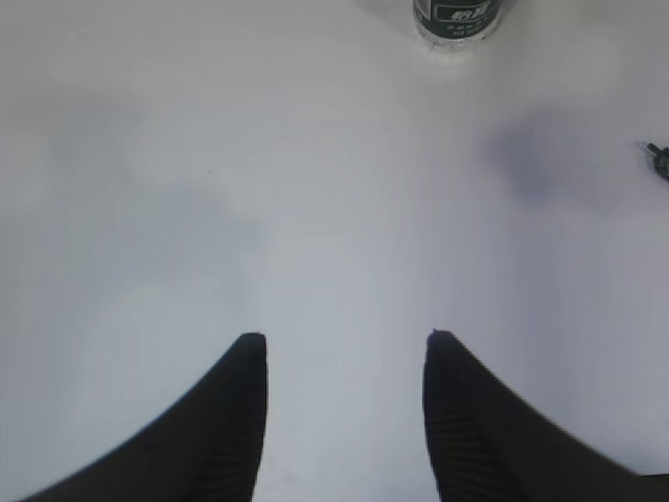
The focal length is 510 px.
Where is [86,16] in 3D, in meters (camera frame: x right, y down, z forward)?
(-0.203, -0.178, 0.424)

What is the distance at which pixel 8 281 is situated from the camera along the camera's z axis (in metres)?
0.406

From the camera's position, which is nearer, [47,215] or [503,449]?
[503,449]

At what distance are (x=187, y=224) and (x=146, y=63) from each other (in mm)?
135

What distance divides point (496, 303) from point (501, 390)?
27.0 centimetres

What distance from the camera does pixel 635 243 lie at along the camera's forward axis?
339 millimetres

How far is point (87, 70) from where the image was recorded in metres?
0.418

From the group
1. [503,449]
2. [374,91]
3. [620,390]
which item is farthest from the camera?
[374,91]

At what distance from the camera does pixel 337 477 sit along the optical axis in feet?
1.152

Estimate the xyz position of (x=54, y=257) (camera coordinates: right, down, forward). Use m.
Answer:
(-0.217, 0.018, 0.403)

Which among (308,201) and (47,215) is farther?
(47,215)

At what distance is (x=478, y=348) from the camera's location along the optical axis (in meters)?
0.347

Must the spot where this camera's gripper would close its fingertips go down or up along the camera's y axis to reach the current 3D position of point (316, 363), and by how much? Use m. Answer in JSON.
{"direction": "down", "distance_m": 0.059}

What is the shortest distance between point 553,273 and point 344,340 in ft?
0.486

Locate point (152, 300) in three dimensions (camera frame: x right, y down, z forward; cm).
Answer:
(-13.7, 5.0, 38.7)

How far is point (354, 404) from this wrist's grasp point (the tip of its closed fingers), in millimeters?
250

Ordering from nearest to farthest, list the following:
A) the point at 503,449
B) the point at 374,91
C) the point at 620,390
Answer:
the point at 503,449 → the point at 620,390 → the point at 374,91

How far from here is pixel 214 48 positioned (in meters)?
0.403

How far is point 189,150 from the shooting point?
15.60 inches

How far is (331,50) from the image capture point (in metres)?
0.388

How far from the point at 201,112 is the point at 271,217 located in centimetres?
10.0

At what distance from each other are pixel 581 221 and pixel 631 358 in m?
0.092

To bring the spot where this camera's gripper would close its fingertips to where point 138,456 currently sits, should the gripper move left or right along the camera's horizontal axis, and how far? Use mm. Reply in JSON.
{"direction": "left", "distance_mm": 29}

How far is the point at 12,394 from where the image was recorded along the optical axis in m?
0.395

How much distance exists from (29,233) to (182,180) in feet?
0.428

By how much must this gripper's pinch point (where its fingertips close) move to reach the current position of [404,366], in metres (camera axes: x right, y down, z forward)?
(0.045, 0.059, 0.232)
